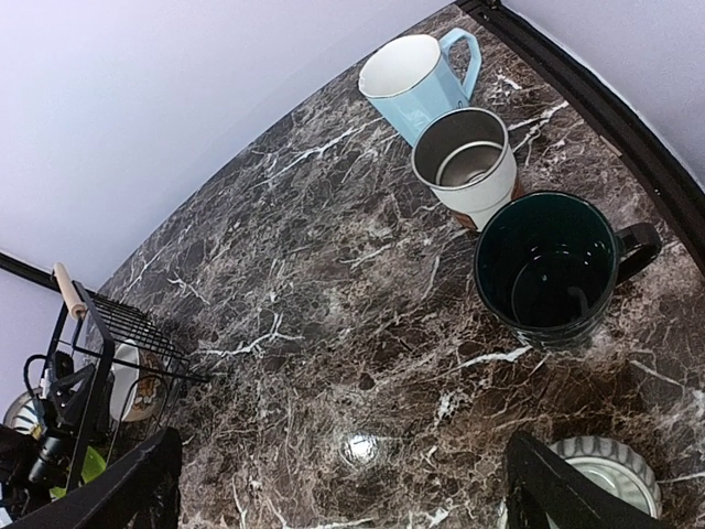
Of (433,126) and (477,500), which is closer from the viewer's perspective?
(477,500)

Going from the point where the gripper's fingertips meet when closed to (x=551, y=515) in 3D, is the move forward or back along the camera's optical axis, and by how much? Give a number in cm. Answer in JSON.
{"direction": "back", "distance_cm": 2.7}

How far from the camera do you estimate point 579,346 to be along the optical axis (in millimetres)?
232

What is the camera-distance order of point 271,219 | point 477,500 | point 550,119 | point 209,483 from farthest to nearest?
point 271,219, point 209,483, point 550,119, point 477,500

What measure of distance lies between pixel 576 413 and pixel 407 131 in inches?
10.69

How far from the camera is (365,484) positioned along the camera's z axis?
287 mm

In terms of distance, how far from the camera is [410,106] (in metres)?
0.288

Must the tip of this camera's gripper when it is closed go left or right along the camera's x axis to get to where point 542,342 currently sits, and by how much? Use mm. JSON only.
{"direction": "right", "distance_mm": 120}

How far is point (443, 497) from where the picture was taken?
0.246 metres

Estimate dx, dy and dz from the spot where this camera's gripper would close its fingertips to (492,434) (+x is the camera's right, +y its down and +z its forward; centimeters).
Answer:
(11.2, 7.4, 15.3)

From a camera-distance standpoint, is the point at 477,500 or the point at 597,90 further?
the point at 597,90

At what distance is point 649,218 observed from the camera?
0.745ft

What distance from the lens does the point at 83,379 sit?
36.7cm

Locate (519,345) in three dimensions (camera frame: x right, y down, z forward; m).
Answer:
(0.135, 0.061, 0.262)

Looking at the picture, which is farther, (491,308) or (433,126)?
(433,126)

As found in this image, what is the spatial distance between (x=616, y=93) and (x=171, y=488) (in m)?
0.483

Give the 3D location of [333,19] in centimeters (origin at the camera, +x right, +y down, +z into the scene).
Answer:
(-1.4, -38.0, 50.0)

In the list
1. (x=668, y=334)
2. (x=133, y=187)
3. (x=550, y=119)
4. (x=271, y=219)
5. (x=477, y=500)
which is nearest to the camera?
(x=668, y=334)

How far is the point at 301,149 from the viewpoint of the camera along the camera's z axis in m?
0.527

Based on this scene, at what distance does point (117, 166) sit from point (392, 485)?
710 mm

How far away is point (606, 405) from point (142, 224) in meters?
0.873

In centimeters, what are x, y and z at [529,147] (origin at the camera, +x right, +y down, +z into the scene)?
(17.6, -11.1, 31.5)

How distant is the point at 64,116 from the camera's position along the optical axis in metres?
0.514

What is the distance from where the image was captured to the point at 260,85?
57.4cm

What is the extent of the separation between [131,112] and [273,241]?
0.374 m

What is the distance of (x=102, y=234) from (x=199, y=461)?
612 millimetres

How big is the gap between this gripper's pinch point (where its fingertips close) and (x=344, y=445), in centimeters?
24.7
